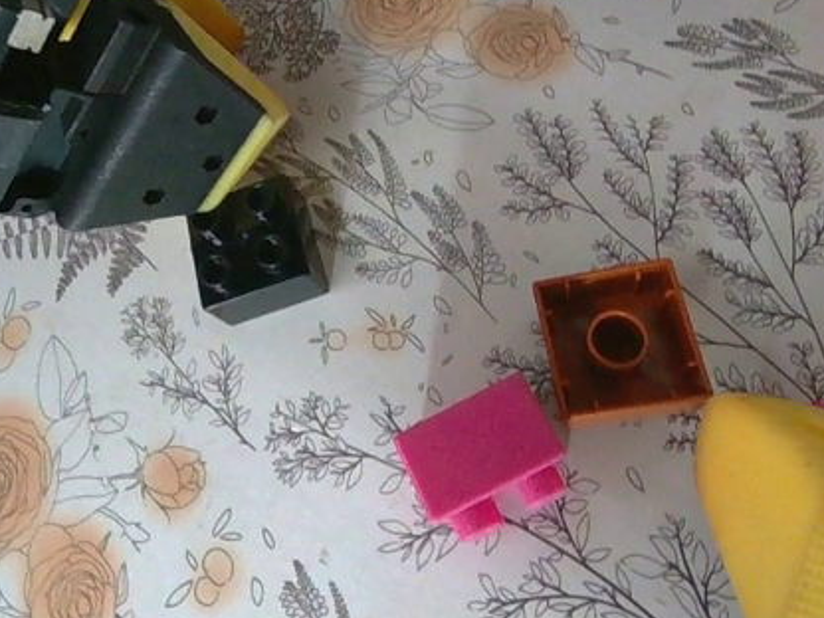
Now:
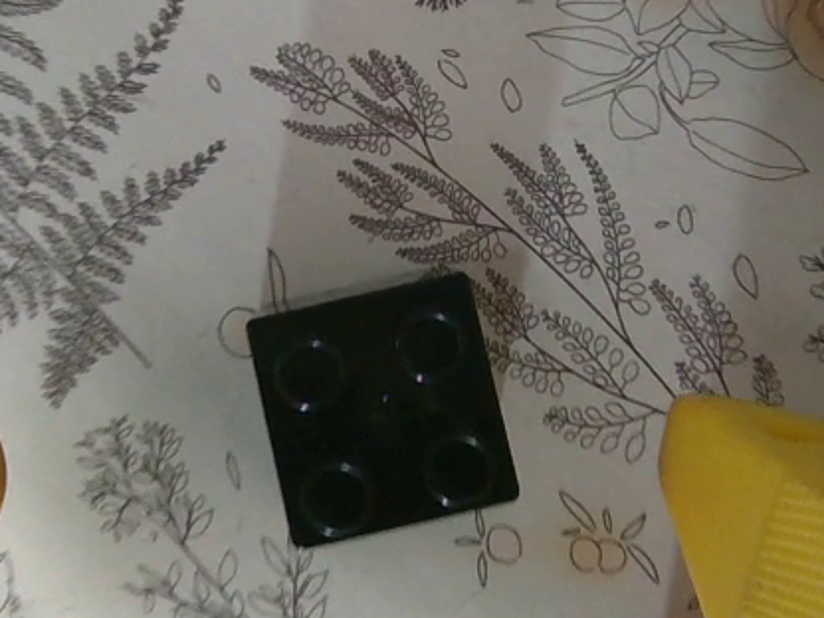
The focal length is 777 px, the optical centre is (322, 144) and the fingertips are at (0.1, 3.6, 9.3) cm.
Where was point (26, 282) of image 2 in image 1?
[102, 238]
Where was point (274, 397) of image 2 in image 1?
[193, 240]
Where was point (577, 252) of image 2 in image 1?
[370, 182]
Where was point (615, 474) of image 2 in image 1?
[396, 294]
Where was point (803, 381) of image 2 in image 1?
[501, 231]
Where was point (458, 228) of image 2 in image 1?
[308, 180]
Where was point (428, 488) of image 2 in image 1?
[258, 263]
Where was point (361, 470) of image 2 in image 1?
[225, 259]
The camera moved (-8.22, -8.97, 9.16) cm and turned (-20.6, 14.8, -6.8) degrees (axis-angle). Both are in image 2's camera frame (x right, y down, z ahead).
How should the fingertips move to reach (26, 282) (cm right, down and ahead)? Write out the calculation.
In image 1: (102, 238)
Lens distortion: small
Corrected for the turn = (102, 238) rotated by (20.6, -14.8, 6.8) degrees = (-144, -97)
Shift in y = -97 - 282 = -379 px
Pixels from centre = -97 - 144 = -241 px
Depth = (focal length * move down - pixels from centre * move ahead) / shift = (777 * (-8.97) - (-241) * 9.16) / (-379) = (-6969.69 - (-2207.56)) / (-379) = -4762.13 / (-379) = 12.6 cm
Right of the camera = (x - centre x) * depth / focal length = (26 - 322) * 12.6 / 777 = -4.8 cm
Down from the camera = (y - centre y) * depth / focal length = (282 - 144) * 12.6 / 777 = 2.2 cm
From the fingertips = (right, down, depth) - fingertips = (-4.8, 2.2, 12.6) - (0.1, 3.6, 9.3) = (-4.9, -1.4, 3.3) cm
Between the fingers? no
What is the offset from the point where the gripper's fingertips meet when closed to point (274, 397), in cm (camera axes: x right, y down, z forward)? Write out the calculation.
In image 1: (193, 240)
Lens distortion: small
Corrected for the turn = (193, 240) rotated by (20.6, -14.8, 6.8) degrees = (-30, -79)
Shift in y = -79 - 397 = -476 px
Pixels from centre = -79 - 144 = -223 px
Depth = (focal length * move down - pixels from centre * move ahead) / shift = (777 * (-8.97) - (-223) * 9.16) / (-476) = (-6969.69 - (-2042.68)) / (-476) = -4927.01 / (-476) = 10.4 cm
Right of the camera = (x - centre x) * depth / focal length = (274 - 322) * 10.4 / 777 = -0.6 cm
Down from the camera = (y - centre y) * depth / focal length = (397 - 144) * 10.4 / 777 = 3.4 cm
From the fingertips = (right, down, depth) - fingertips = (-0.6, 3.4, 10.4) - (0.1, 3.6, 9.3) = (-0.7, -0.2, 1.1) cm
Between the fingers? maybe
